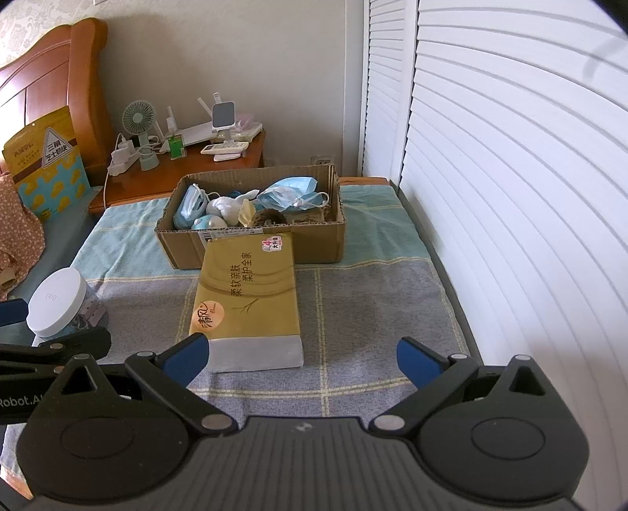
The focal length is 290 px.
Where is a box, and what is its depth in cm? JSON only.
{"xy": [245, 309], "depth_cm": 24.3}
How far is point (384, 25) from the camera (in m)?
0.506
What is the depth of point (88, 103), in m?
0.599
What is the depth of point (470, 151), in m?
0.266
